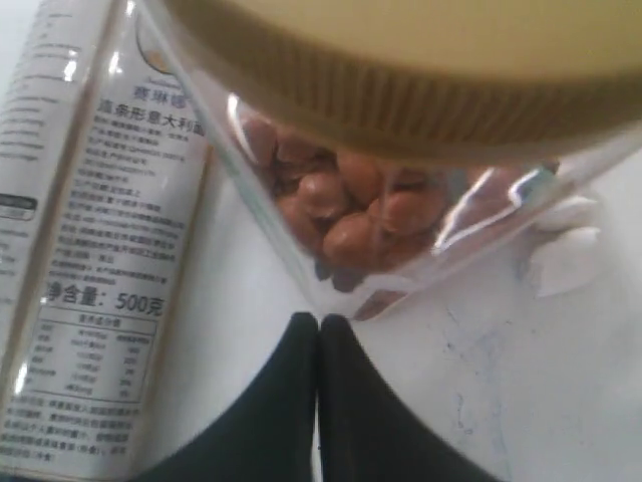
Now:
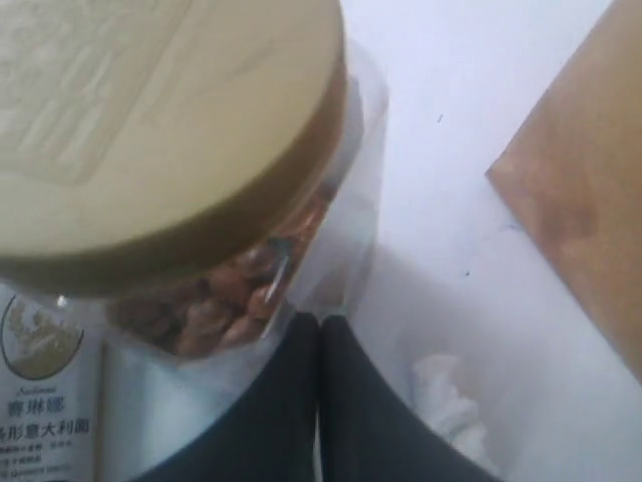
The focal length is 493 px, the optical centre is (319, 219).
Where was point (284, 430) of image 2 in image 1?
on the gripper
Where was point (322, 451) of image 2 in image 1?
on the gripper
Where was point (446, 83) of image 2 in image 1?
out of view
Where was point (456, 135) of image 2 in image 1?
out of view
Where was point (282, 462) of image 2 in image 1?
on the gripper
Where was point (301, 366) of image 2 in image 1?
on the gripper
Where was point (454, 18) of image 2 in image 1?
out of view
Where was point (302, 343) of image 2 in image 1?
on the gripper
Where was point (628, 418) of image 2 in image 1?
out of view
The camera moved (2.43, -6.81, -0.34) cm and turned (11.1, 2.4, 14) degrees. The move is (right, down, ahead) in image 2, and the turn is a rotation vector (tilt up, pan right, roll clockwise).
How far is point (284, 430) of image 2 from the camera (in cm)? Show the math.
Same point in image 1: it moves with the camera, so can't triangulate
Depth: about 7.1 cm
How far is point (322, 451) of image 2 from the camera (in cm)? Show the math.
Same point in image 1: it moves with the camera, so can't triangulate
Depth: about 9.5 cm
